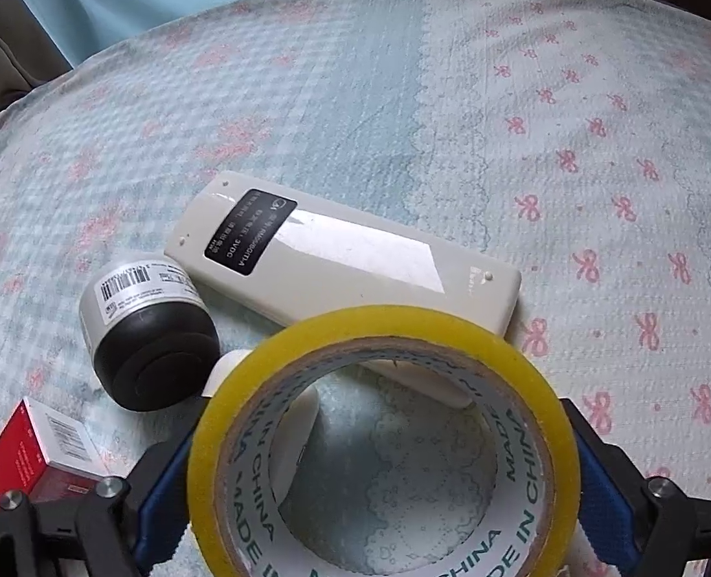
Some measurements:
farthest of the surface at [255, 164] and the surface at [76, 74]: The surface at [76, 74]
camera-to-surface at [472, 508] distance: 0.113 m
the surface at [222, 165] depth: 0.217 m
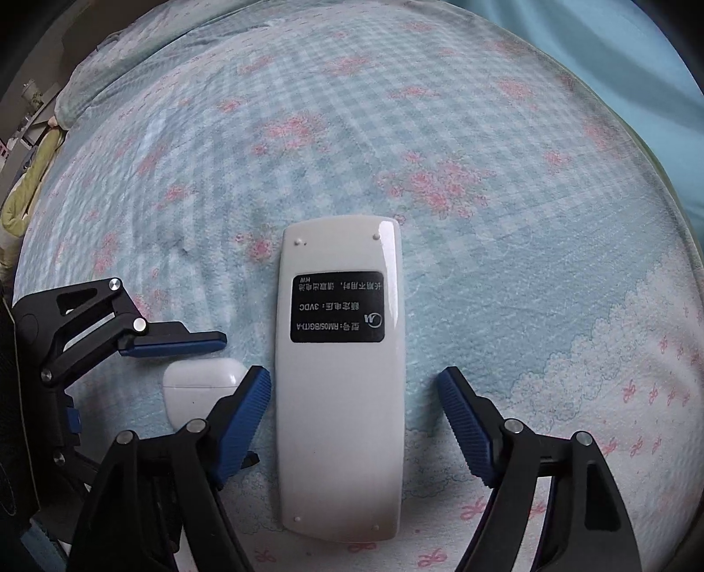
farthest of the surface at [346, 186] and the surface at [394, 306]: The surface at [346, 186]
camera-to-surface at [289, 462] distance: 0.098 m
the surface at [522, 125] depth: 0.141 m
